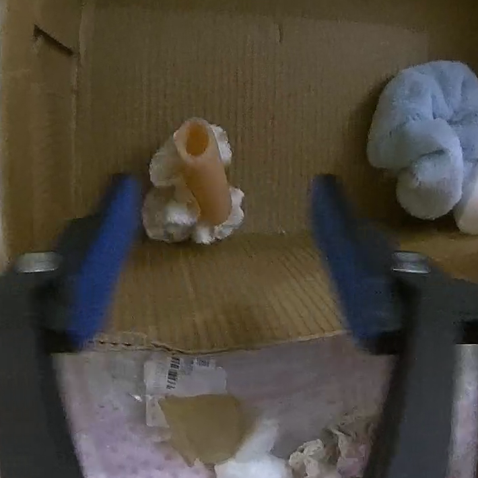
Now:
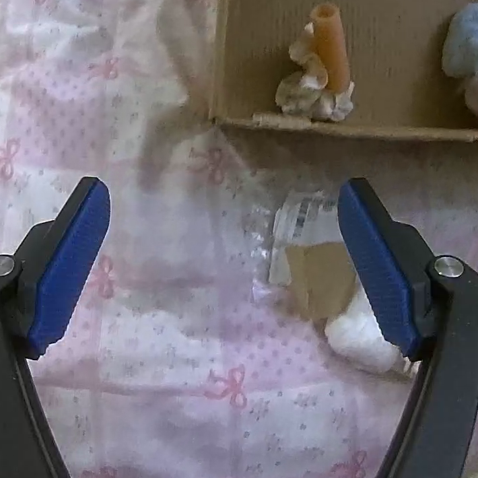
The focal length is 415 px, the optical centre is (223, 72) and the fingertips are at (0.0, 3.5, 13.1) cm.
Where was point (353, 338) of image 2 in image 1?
out of view
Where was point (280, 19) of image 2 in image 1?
[144, 110]
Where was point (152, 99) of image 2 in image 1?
out of view
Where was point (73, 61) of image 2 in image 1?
out of view
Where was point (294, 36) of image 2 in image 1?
[164, 133]
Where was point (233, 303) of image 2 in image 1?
[111, 444]
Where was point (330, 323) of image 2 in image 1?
[218, 465]
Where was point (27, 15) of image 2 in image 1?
out of view
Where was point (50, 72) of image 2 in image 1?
out of view
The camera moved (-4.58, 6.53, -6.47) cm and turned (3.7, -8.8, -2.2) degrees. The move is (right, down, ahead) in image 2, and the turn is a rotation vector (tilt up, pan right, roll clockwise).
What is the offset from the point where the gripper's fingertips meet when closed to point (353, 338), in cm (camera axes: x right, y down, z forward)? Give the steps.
Match in image 1: out of view, so can't triangulate
Estimated depth: about 16.9 cm
Right of the camera: about 6.5 cm
Down from the camera: about 13.2 cm
Offset = (right, down, depth) - fingertips = (6.5, 13.2, 16.9) - (0.0, 3.5, 13.1) = (6.5, 9.7, 3.8) cm
Would the fingertips close on that exact spot? no
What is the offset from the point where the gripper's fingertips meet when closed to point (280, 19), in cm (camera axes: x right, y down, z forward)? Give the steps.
Match in image 1: (144, 110)
Lens distortion: small
With the camera's turn undone = (144, 110) rotated by (-3.7, 8.8, 2.2) degrees = (206, 135)
Shift in y = 135 - 19 = 116 px
Pixels from centre = 135 - 72 = 63 px
Depth = (focal length * move down - pixels from centre * move ahead) / shift = (415 * 6.53 - 63 * (-6.47)) / 116 = (2709.95 - (-407.61)) / 116 = 3117.56 / 116 = 26.9 cm
Right of the camera = (x - centre x) * depth / focal length = (280 - 223) * 26.9 / 415 = 3.7 cm
Down from the camera = (y - centre y) * depth / focal length = (19 - 72) * 26.9 / 415 = -3.4 cm
Offset = (right, down, depth) - fingertips = (3.7, -3.4, 26.9) - (0.0, 3.5, 13.1) = (3.7, -6.9, 13.8) cm
Would the fingertips close on that exact spot? no
